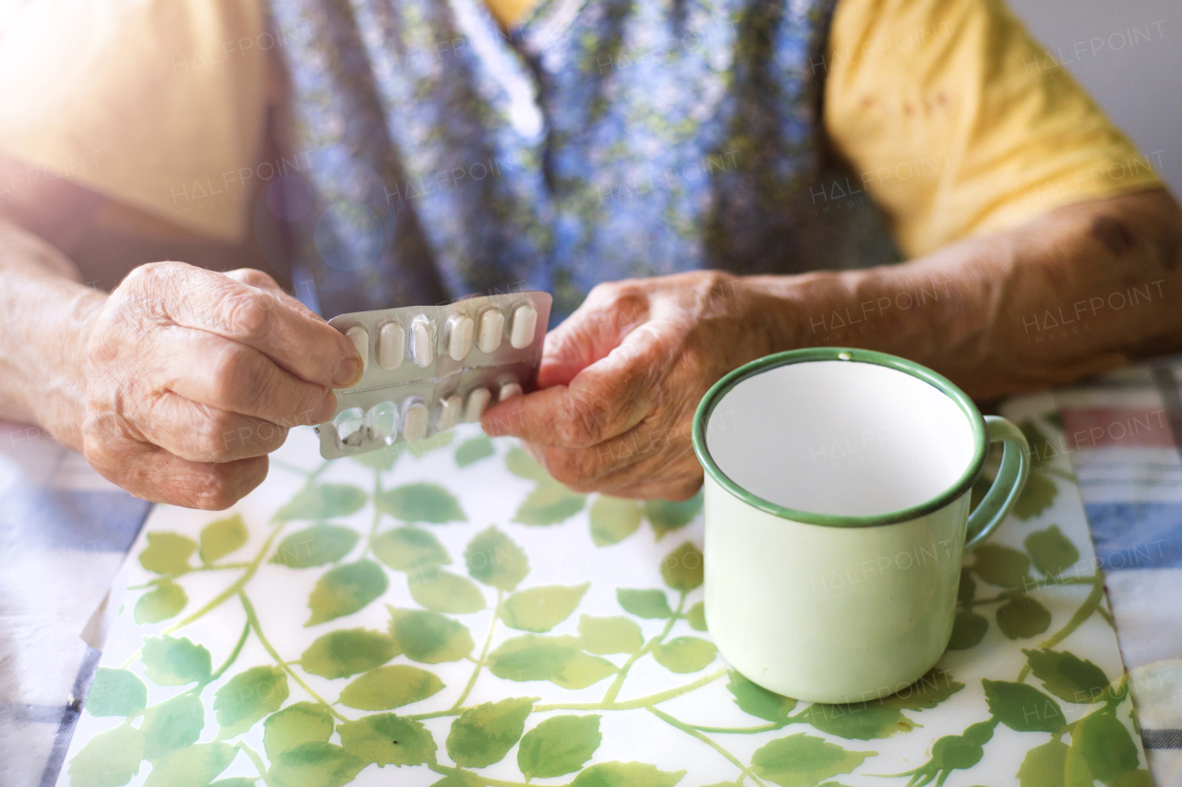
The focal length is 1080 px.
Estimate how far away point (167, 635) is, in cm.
35.1
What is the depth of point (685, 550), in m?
0.382
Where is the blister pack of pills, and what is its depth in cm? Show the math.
Pixel: (434, 368)
Endpoints: (316, 427), (548, 311)
Apparent size = sqrt((548 - 316)^2 + (427 - 311)^2) = 259 px
Real size ≈ 8.5 cm
Depth = focal length * real size / apparent size = 1080 * 8.5 / 259 = 35.4 cm
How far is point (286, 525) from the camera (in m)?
0.395
